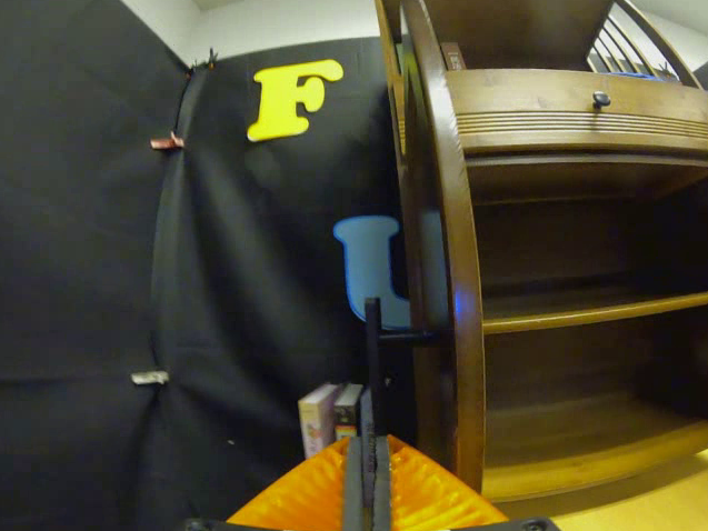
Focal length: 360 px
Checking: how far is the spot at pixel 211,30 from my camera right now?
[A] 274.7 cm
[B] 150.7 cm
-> B
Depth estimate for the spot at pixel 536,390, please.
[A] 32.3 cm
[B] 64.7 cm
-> B
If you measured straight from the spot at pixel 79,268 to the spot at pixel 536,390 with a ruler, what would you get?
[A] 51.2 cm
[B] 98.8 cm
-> B
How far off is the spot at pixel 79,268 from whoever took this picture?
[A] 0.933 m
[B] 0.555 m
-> B
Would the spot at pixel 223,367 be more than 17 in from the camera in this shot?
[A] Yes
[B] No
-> A
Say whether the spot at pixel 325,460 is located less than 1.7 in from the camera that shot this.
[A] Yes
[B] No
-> B
